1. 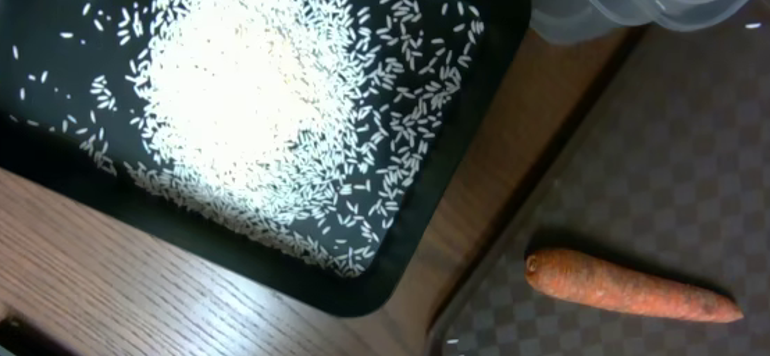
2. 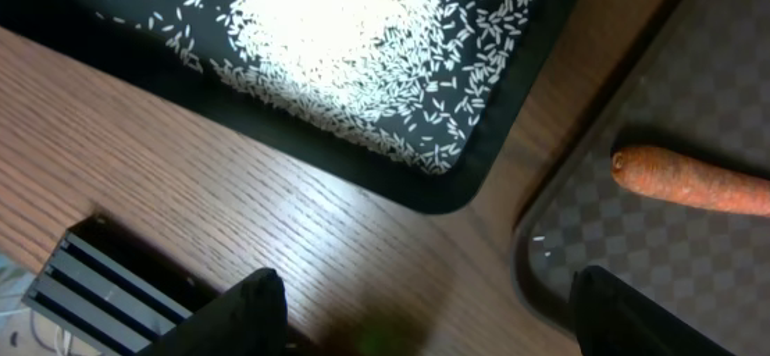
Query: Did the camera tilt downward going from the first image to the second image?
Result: yes
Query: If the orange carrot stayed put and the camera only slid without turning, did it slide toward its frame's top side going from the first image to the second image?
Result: no
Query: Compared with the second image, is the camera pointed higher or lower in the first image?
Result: higher
